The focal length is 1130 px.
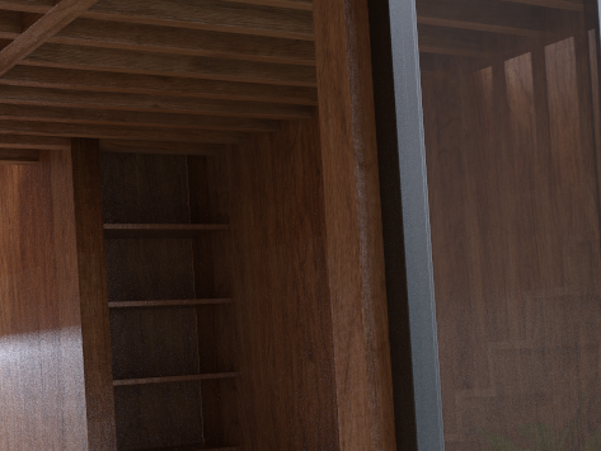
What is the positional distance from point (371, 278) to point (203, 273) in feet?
13.1

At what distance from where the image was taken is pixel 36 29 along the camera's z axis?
352cm

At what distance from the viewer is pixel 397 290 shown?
6.74ft

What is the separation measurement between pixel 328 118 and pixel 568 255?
0.58m

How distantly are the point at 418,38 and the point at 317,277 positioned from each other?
3109 mm

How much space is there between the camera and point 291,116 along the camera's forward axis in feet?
16.7

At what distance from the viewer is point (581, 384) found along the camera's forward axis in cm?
173

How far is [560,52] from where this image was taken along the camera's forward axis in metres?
1.78

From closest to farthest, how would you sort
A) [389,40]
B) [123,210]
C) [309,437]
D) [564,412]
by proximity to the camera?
[564,412] < [389,40] < [309,437] < [123,210]

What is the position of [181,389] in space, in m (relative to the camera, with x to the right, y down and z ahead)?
(-0.64, 0.88, 5.98)

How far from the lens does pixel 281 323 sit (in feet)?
17.6

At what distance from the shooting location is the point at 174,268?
605 centimetres

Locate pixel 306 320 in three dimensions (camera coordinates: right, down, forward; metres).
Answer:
(0.03, 0.44, 5.18)

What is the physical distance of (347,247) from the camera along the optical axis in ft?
6.86

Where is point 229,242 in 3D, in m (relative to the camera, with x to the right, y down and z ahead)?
(-0.37, 0.09, 5.78)

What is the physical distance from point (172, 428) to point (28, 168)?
1.57 m

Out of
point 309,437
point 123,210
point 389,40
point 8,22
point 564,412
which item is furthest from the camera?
point 123,210

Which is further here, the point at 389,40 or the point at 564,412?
the point at 389,40

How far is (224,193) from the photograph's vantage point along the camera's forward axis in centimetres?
583

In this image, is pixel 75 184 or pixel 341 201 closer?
pixel 341 201

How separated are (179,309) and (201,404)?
20.9 inches

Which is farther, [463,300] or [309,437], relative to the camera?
[309,437]

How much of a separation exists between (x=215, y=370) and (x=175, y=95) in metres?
1.87
